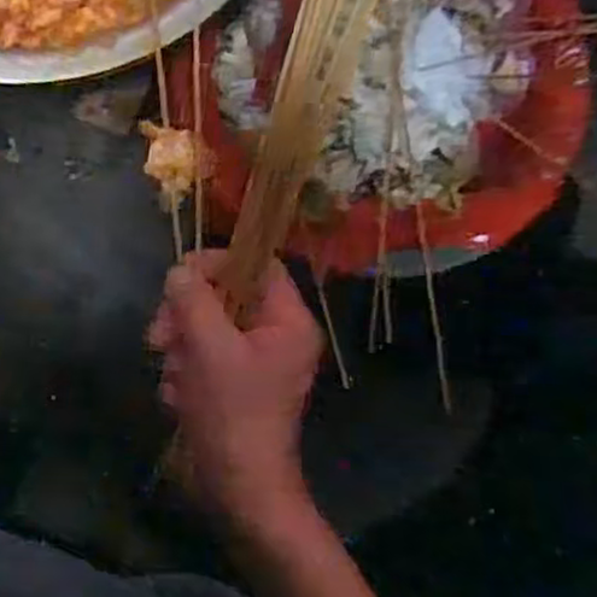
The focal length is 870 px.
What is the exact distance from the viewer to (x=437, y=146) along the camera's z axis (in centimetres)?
61.1

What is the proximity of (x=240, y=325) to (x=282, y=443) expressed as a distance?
5.6 centimetres

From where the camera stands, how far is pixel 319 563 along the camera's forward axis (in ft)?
1.263

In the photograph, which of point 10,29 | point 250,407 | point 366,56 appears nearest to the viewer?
point 250,407

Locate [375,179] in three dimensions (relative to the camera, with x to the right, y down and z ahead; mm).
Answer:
(52, -82, 601)

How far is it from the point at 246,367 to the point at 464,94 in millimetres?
296

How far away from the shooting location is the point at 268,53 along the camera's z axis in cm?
60.3

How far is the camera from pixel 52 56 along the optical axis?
1.396 ft

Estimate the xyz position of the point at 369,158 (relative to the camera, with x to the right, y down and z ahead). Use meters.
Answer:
(0.049, -0.096, 0.600)

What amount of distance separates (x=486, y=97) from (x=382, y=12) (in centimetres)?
9.3

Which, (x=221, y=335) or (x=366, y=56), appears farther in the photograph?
(x=366, y=56)

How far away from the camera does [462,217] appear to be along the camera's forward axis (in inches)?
22.63

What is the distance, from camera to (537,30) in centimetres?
59.1

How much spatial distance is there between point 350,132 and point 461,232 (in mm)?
102

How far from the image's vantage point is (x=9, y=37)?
1.576 feet

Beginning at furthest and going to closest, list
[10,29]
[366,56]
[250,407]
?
[366,56] > [10,29] > [250,407]

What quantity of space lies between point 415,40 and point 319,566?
0.358 meters

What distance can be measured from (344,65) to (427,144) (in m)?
0.079

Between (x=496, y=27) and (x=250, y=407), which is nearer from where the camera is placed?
(x=250, y=407)

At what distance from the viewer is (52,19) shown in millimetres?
495

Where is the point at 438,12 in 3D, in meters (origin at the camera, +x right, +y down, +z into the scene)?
(0.095, -0.194, 0.591)

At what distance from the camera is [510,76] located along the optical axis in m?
0.605
